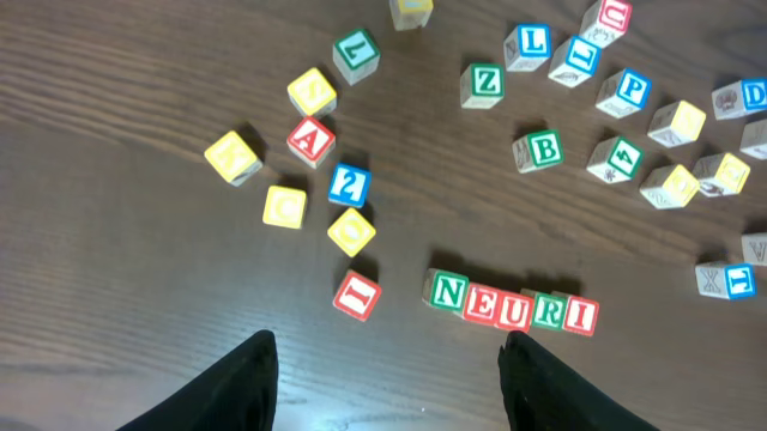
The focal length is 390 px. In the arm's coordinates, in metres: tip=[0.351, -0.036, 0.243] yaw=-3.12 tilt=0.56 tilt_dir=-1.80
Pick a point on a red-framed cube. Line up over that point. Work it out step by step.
Red-framed cube: at (357, 293)
Where the gripper would land: (342, 280)
Error right in the picture ≈ 0.013 m
Error up in the picture ≈ -0.010 m
Picture right, in the arm's axes = (cos(yaw), sin(yaw)) = (cos(-3.12), sin(-3.12)) = (-1.000, -0.022)
Picture up, in the arm's axes = (-sin(yaw), cos(yaw)) = (0.022, -1.000)
Move = error right × picture right + error up × picture up = 0.013 × (-1.000, -0.022) + (-0.010) × (0.022, -1.000) = (-0.013, 0.010) m
New position = tip + move = (0.351, -0.036) + (-0.013, 0.010) = (0.338, -0.026) m
Length of the move = √((-0.013)² + 0.010²) = 0.016 m
Lined up before moving (within 0.02 m)? 0.016 < 0.02, so yes
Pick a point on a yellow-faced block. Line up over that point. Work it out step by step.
Yellow-faced block: at (350, 232)
Where the gripper would land: (342, 280)
Error right in the picture ≈ 0.006 m
Error up in the picture ≈ 0.039 m
Picture right, in the arm's axes = (cos(yaw), sin(yaw)) = (cos(-3.12), sin(-3.12)) = (-1.000, -0.022)
Picture up, in the arm's axes = (-sin(yaw), cos(yaw)) = (0.022, -1.000)
Move = error right × picture right + error up × picture up = 0.006 × (-1.000, -0.022) + 0.039 × (0.022, -1.000) = (-0.005, -0.039) m
New position = tip + move = (0.351, -0.036) + (-0.005, -0.039) = (0.346, -0.075) m
Length of the move = √((-0.005)² + (-0.039)²) = 0.039 m
Lined up before moving (within 0.02 m)? 0.039 ≥ 0.02, so no
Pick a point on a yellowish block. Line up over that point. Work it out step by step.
Yellowish block: at (313, 95)
Where the gripper would land: (342, 280)
Error right in the picture ≈ -0.026 m
Error up in the picture ≈ 0.152 m
Picture right, in the arm's axes = (cos(yaw), sin(yaw)) = (cos(-3.12), sin(-3.12)) = (-1.000, -0.022)
Picture up, in the arm's axes = (-sin(yaw), cos(yaw)) = (0.022, -1.000)
Move = error right × picture right + error up × picture up = -0.026 × (-1.000, -0.022) + 0.152 × (0.022, -1.000) = (0.029, -0.151) m
New position = tip + move = (0.351, -0.036) + (0.029, -0.151) = (0.380, -0.187) m
Length of the move = √(0.029² + (-0.151)²) = 0.154 m
Lined up before moving (within 0.02 m)? 0.154 ≥ 0.02, so no
